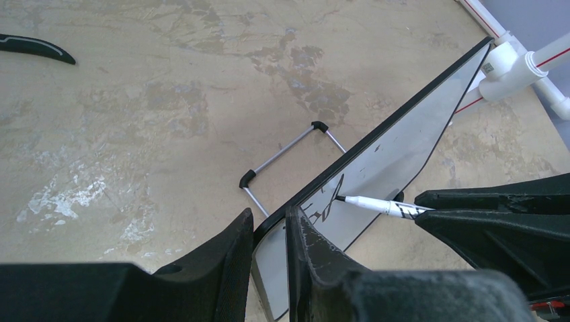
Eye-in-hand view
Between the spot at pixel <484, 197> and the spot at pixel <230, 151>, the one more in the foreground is the spot at pixel <484, 197>.
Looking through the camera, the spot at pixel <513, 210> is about 17.7 centimetres away.
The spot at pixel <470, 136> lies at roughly 52.3 centimetres from the camera.
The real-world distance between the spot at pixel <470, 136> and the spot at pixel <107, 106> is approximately 57.6 centimetres.
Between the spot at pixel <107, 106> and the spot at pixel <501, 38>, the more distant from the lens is the spot at pixel <501, 38>.
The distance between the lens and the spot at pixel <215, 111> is 38.0 centimetres.
